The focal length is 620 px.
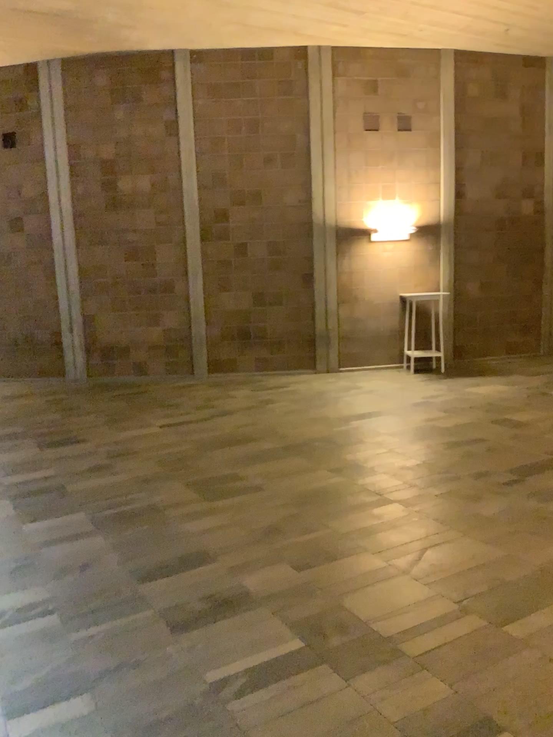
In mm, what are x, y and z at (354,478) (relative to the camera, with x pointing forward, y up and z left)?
(4613, -881, -592)

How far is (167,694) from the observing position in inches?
90.9

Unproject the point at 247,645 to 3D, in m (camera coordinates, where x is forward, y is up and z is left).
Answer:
(2.59, -1.20, 0.12)

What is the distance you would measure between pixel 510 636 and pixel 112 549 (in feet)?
7.04

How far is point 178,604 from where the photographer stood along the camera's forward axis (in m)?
2.93

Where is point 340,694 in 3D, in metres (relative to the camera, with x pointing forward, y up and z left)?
(2.28, -1.24, -0.24)

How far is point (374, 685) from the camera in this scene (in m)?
2.32

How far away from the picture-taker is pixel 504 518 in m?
3.77

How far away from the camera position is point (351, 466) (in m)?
4.88

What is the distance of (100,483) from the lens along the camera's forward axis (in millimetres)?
4656

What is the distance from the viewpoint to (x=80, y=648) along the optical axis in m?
2.62

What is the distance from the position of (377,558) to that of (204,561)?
936mm

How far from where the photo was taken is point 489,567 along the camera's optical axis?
3186 millimetres

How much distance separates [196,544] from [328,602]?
978 mm

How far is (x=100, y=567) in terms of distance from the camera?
131 inches
